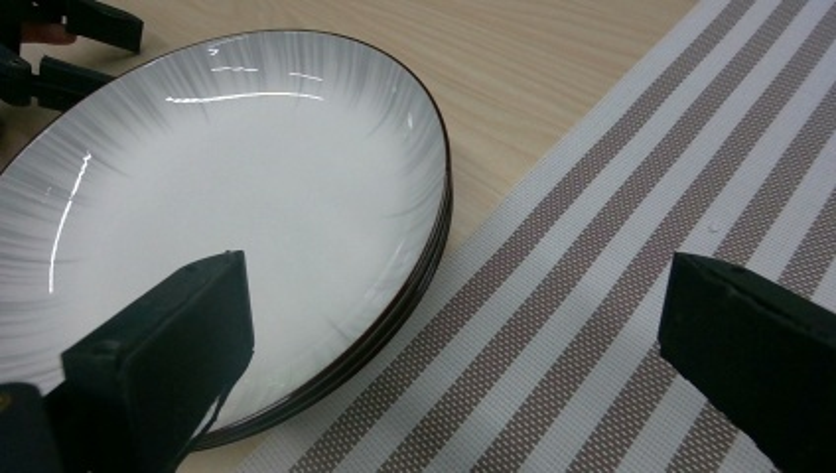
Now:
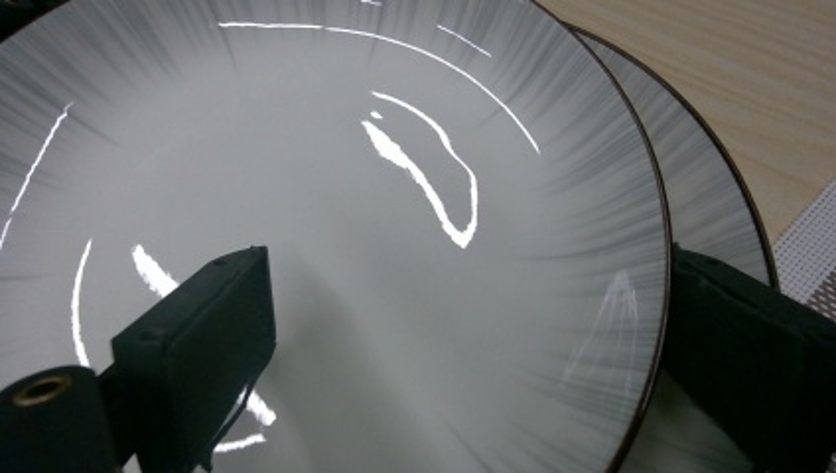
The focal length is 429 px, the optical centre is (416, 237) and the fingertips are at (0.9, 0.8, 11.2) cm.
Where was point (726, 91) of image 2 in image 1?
[496, 101]
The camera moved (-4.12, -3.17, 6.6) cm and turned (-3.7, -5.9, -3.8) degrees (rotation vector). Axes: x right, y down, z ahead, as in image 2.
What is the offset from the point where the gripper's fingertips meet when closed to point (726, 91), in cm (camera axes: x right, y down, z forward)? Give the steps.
Same point in image 1: (496, 101)
Lens distortion: small
With the camera's turn undone = (496, 101) rotated by (3.7, 5.9, 3.8) degrees = (556, 73)
Shift in x = 556 - 726 = -170 px
Pixels from centre = 556 - 416 = 140 px
Depth = (focal length × move right - pixels from centre × move ahead) / shift = (429 × (-4.12) - 140 × 6.6) / (-170) = (-1767.48 - 924) / (-170) = -2691.48 / (-170) = 15.8 cm
Right of the camera ≈ 11.6 cm
Down from the camera ≈ -5.4 cm
From the fingertips = (right, down, depth) - fingertips = (11.6, -5.4, 15.8) - (0.9, 0.8, 11.2) = (10.7, -6.2, 4.6) cm
Between the fingers? no
